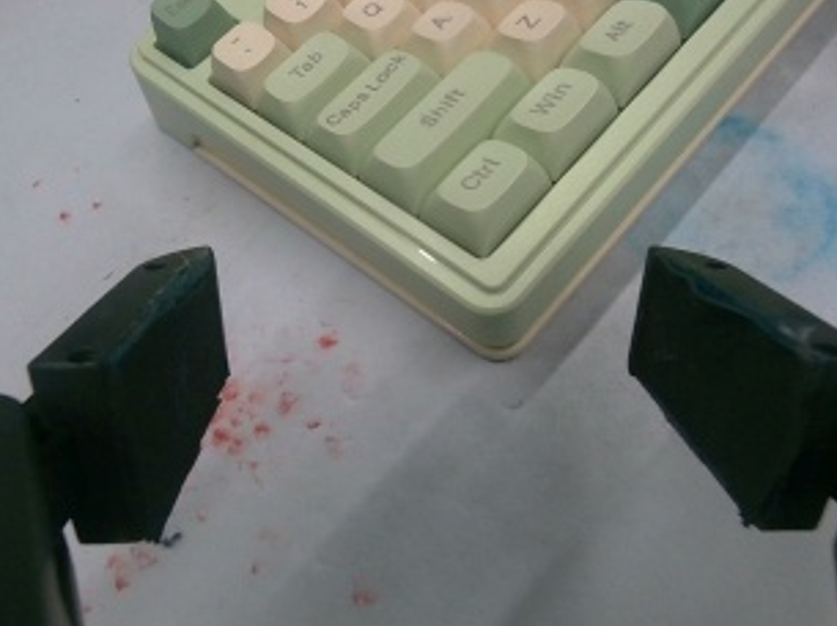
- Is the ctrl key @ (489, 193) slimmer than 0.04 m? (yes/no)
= yes
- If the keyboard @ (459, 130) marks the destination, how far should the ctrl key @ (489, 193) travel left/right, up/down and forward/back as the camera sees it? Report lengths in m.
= left 0.005; up 0.015; forward 0.009
